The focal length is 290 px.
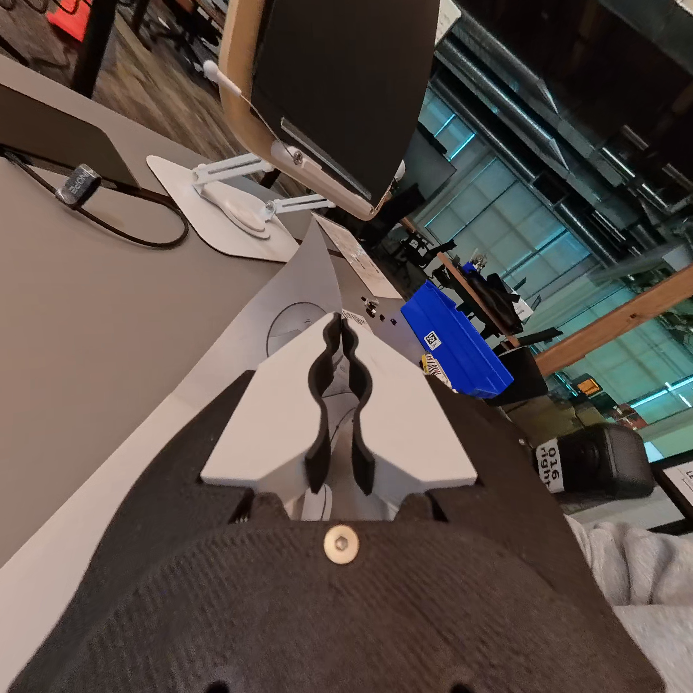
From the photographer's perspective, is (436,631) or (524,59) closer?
(436,631)

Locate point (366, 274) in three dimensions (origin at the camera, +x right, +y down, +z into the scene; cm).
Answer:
(5.2, -18.7, 76.0)

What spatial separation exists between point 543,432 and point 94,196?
506.9 centimetres

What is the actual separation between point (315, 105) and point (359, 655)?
36.5cm

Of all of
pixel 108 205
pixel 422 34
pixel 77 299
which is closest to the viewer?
pixel 77 299

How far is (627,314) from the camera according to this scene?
7.762 ft

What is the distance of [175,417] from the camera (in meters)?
0.18

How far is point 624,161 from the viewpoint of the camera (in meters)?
3.50

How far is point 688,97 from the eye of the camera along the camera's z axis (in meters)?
2.64

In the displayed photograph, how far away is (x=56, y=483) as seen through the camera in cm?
13.6

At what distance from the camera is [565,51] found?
339.3cm

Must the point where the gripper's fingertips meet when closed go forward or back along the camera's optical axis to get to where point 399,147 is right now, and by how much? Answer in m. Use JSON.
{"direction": "forward", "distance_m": 0.287}

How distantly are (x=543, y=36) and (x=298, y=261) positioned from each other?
554.2 centimetres

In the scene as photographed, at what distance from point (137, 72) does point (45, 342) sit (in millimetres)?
3489

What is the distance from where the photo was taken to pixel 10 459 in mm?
130

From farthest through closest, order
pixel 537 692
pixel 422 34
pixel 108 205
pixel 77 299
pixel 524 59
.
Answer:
pixel 524 59 → pixel 422 34 → pixel 108 205 → pixel 77 299 → pixel 537 692

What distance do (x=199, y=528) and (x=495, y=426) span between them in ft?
0.78

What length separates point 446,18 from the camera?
2.09 m

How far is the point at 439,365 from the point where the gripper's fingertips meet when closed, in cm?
41.4

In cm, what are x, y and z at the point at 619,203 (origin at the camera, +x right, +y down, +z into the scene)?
(387.8, -203.5, 413.5)

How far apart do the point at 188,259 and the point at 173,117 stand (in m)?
2.97

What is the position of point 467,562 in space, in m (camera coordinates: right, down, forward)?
(0.020, 0.036, 0.048)

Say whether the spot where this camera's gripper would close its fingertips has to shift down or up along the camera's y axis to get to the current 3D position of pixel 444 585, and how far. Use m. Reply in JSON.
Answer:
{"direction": "down", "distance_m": 0.052}

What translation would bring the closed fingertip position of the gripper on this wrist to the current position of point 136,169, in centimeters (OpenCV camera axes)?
(-24.0, -18.7, 17.9)

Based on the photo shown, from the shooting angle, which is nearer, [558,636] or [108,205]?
[558,636]

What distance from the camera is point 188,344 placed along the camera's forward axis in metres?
0.24

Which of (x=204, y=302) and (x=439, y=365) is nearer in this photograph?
(x=204, y=302)
